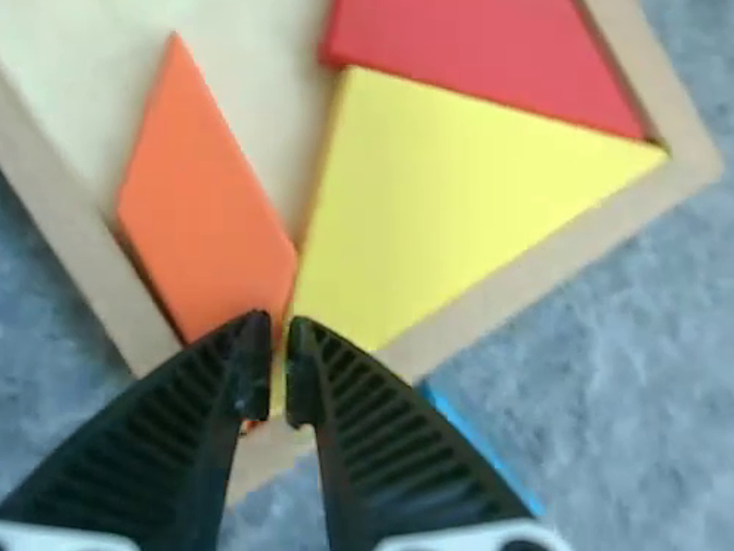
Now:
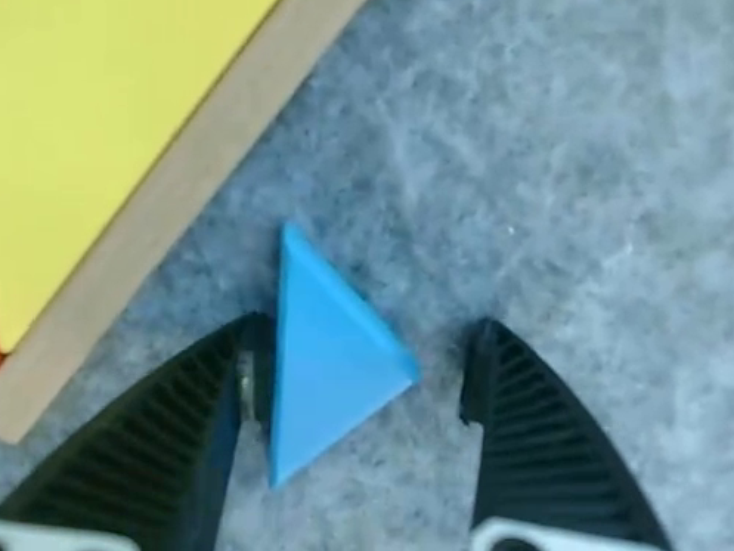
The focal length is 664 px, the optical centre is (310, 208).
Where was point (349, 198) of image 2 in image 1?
[550, 375]
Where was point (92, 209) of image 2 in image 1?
[392, 325]
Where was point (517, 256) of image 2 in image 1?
[652, 456]
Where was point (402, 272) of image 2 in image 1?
[572, 446]
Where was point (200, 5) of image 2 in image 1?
[526, 207]
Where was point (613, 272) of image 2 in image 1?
[711, 487]
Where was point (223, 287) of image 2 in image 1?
hidden
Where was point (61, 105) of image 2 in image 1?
[406, 243]
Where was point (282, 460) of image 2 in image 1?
out of view
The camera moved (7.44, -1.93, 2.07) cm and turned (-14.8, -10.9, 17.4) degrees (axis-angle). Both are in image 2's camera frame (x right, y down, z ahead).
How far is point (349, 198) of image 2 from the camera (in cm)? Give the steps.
Same point in image 1: (550, 375)
Lens distortion: small
Corrected for the turn = (550, 375) rotated by (14.8, 10.9, -17.4) degrees = (715, 105)
Parallax in x = 715 - 349 = 366 px
Pixels from centre = 715 - 310 = 405 px
Depth = (focal length · move right - pixels from centre · move ahead) / parallax = (664 · 7.44 - 405 · 2.07) / 366 = (4940.16 - 838.35) / 366 = 4101.81 / 366 = 11.2 cm
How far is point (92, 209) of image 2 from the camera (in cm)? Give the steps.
Same point in image 1: (392, 325)
Lens distortion: small
Corrected for the turn = (392, 325) rotated by (14.8, 10.9, -17.4) degrees = (529, 105)
Parallax in x = 529 - 92 = 437 px
Pixels from centre = 529 - 310 = 219 px
Depth = (focal length · move right - pixels from centre · move ahead) / parallax = (664 · 7.44 - 219 · 2.07) / 437 = (4940.16 - 453.33) / 437 = 4486.83 / 437 = 10.3 cm
